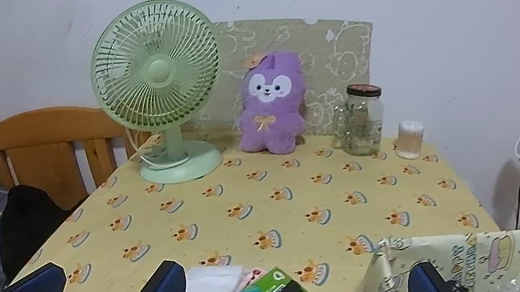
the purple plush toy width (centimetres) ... 12
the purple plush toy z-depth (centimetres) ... 60
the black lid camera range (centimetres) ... 57
